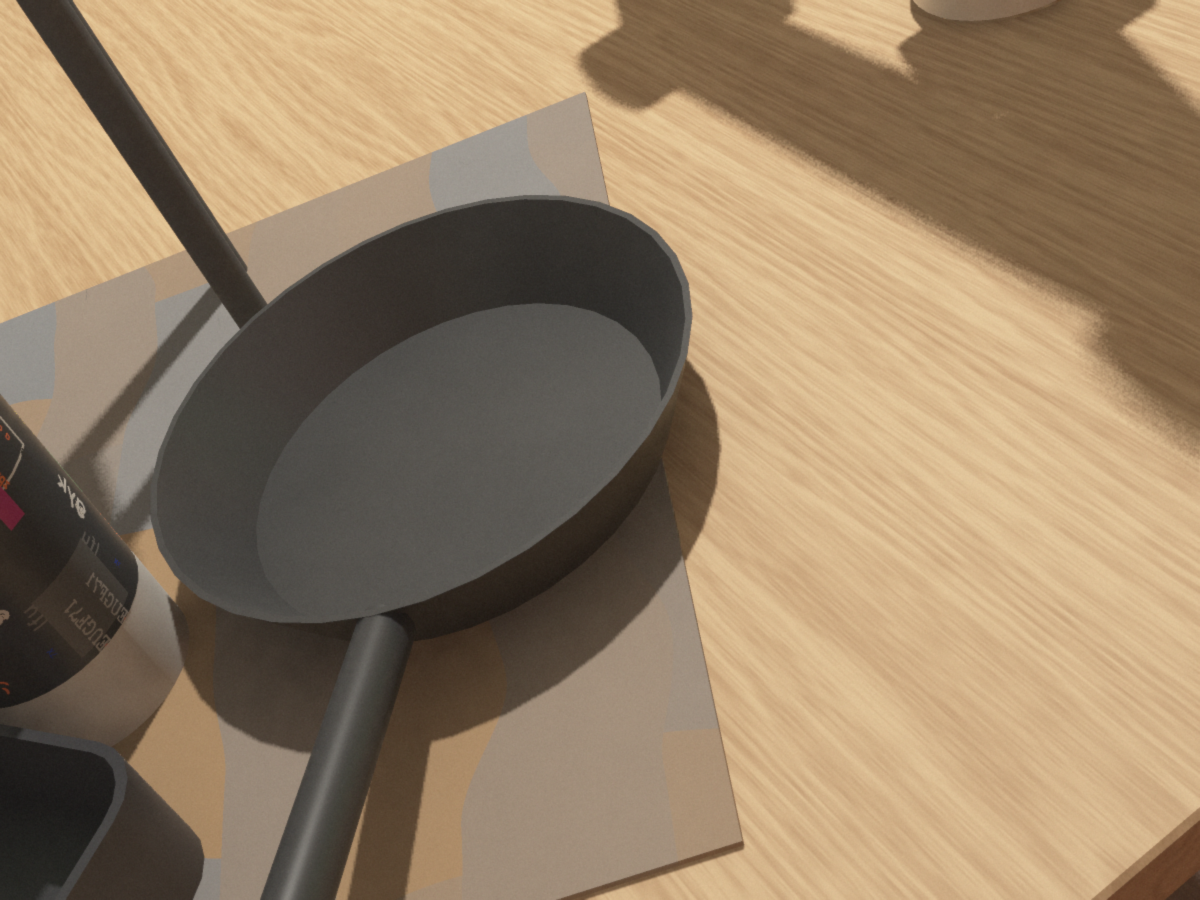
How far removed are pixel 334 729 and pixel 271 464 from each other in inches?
8.79

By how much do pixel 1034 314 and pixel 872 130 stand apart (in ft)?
0.524

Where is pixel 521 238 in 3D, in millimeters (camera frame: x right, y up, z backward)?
(-35, 95, -761)

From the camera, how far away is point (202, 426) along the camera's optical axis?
740 millimetres

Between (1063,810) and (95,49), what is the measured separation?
1.645 ft

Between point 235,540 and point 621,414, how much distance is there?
0.564ft

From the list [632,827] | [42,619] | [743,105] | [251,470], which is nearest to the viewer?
[632,827]

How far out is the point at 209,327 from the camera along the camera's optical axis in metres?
0.862

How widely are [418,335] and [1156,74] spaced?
34.7 centimetres

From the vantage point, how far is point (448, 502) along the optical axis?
2.279ft

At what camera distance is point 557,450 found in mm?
693

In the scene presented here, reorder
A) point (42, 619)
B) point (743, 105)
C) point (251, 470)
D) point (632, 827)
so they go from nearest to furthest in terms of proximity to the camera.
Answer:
point (632, 827) → point (42, 619) → point (251, 470) → point (743, 105)

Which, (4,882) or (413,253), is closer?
(4,882)

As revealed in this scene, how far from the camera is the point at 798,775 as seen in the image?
0.549 metres

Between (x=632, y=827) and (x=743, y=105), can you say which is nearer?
(x=632, y=827)

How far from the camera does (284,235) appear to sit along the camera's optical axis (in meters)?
0.899

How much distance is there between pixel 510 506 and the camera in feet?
2.229

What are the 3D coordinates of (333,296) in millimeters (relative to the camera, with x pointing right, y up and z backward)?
(-123, 71, -778)

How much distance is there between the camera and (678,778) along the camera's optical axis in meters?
0.562

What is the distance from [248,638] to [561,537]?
157 millimetres

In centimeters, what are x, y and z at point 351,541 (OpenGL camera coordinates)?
(-10.3, -3.8, -70.0)

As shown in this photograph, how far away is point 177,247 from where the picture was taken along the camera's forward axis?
937mm

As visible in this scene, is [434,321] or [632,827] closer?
[632,827]
